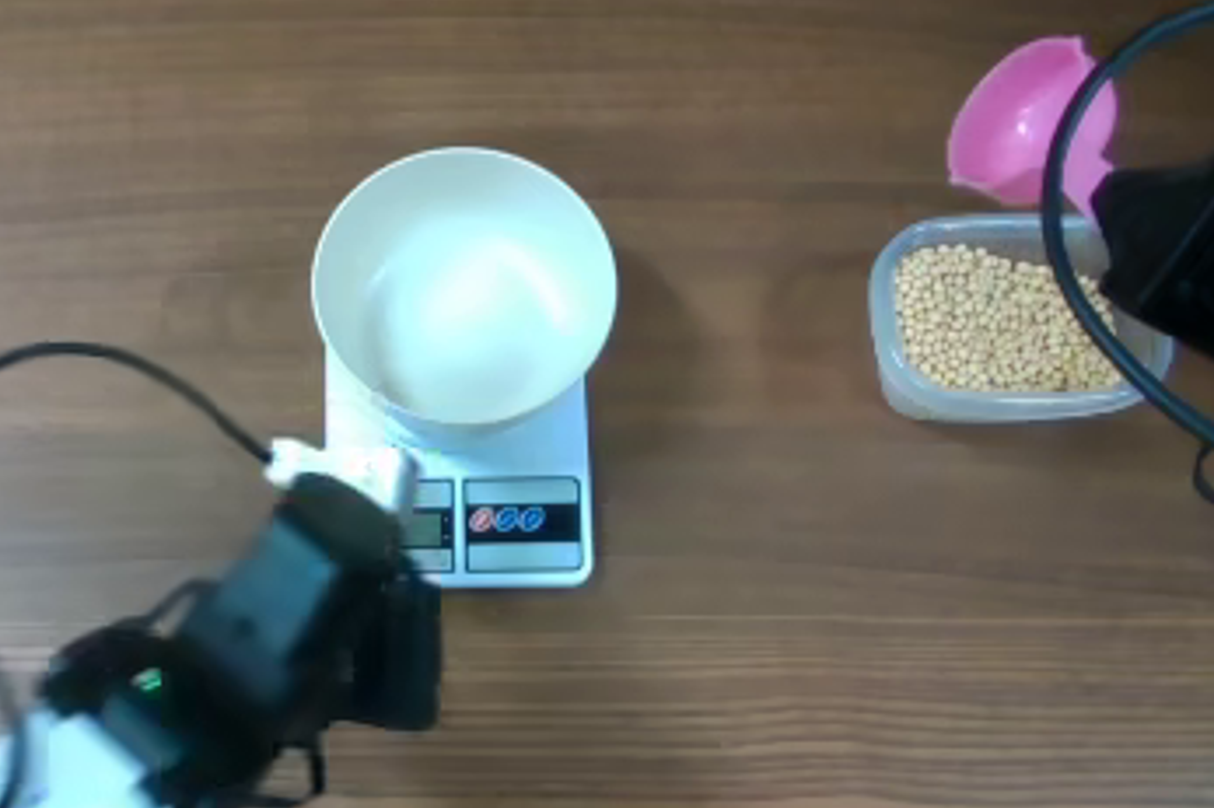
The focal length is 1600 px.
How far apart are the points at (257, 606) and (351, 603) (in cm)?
3.9
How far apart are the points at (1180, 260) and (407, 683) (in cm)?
35.6
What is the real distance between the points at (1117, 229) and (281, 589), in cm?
36.1
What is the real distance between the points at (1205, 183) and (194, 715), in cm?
40.4
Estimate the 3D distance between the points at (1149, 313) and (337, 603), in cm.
31.3
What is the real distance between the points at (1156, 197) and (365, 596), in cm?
34.8
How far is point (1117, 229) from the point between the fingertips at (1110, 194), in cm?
2.8
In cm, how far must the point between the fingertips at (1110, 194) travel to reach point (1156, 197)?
2.9
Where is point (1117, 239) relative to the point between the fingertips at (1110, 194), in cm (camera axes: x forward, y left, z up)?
-2.3, 0.8, -2.3
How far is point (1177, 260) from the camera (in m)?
0.557
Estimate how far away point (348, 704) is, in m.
0.710
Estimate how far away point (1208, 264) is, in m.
0.562
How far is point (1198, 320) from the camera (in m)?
0.574
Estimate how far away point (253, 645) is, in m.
0.612
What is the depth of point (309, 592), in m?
0.598
